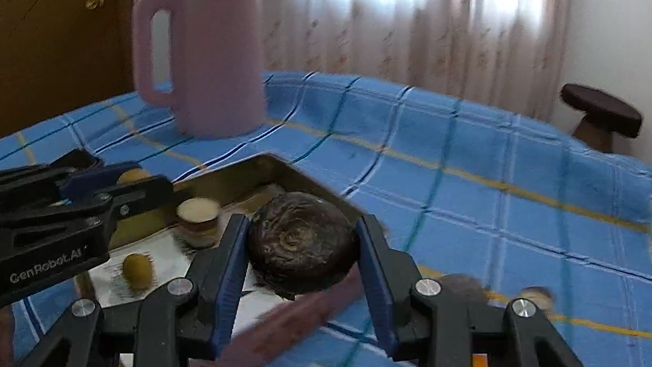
For grasp planning, which is the physically smaller object: the pink jug or the dark wrinkled fruit at pixel (303, 244)?
dark wrinkled fruit
Which is it for the dark wrinkled fruit at pixel (303, 244) to reach the pink jug: farther from the camera, or closer to it?
farther
To land on the dark wrinkled fruit at pixel (303, 244), should the pink jug move up or down on screen?
down
